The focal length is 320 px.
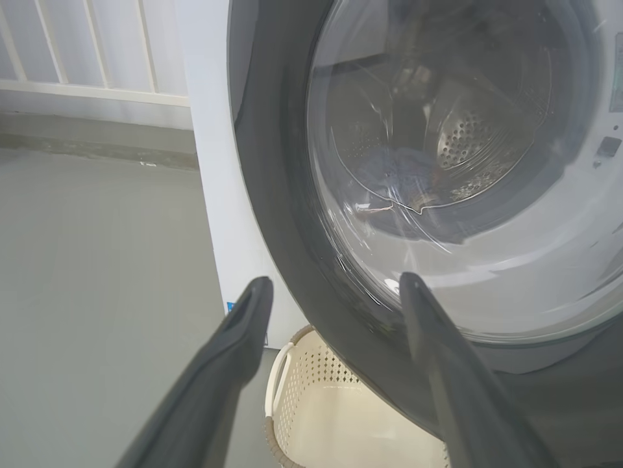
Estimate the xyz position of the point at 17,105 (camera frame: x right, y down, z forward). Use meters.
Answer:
(-1.048, -0.457, 1.188)

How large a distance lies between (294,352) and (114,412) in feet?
1.00

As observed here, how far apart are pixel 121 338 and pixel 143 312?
65 millimetres

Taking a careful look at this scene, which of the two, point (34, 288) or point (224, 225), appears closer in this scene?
point (224, 225)

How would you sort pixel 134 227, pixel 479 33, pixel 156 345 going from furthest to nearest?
pixel 134 227 → pixel 156 345 → pixel 479 33

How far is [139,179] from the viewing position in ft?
3.62

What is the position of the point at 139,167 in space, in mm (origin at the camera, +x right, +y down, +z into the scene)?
(-595, -233, 1168)

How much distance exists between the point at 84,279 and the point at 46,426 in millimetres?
334

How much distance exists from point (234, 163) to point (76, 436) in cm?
47.3

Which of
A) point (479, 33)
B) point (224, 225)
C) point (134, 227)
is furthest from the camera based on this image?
point (134, 227)

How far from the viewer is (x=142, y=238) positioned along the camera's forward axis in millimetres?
885

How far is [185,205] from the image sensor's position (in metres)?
1.00

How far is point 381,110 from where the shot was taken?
36.3cm

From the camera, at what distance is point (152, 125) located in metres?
1.13

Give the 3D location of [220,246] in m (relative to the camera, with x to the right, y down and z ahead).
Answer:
(-0.130, 0.017, 0.482)

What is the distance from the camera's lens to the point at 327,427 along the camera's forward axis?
52.5cm

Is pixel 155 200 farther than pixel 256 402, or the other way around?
pixel 155 200

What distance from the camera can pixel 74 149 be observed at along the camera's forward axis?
3.726 ft

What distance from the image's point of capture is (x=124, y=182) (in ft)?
3.56

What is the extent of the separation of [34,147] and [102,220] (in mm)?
547

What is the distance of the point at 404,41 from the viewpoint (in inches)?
12.42

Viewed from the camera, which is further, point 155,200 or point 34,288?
point 155,200

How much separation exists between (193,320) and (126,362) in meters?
0.13
